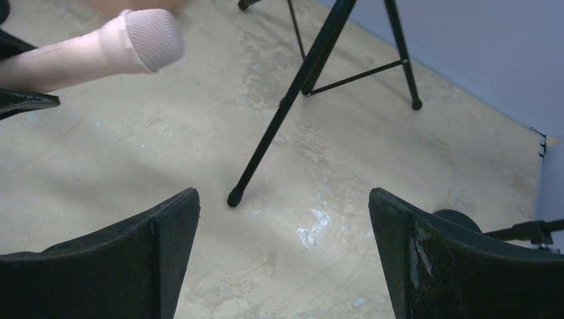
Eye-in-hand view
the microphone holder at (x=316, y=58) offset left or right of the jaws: Right by 3 cm
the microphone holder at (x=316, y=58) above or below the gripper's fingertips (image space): Above
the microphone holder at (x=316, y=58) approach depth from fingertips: 21 cm
